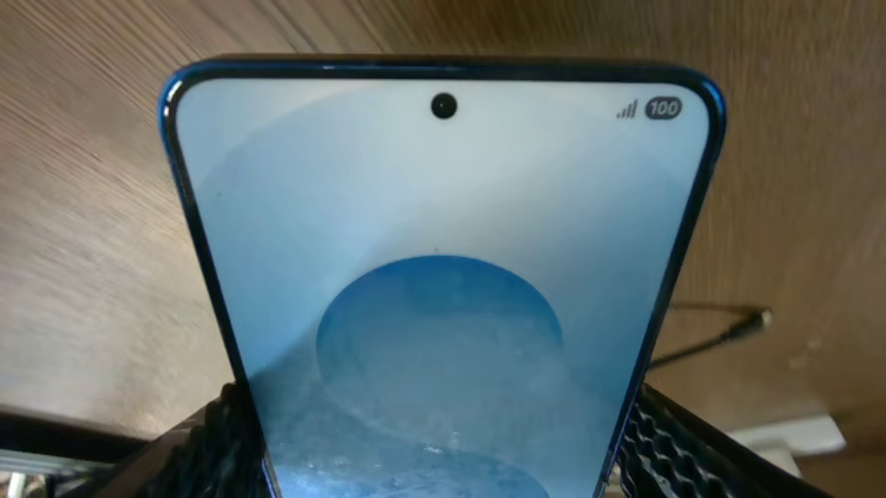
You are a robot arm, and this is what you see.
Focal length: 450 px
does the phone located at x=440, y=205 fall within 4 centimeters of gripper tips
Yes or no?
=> no
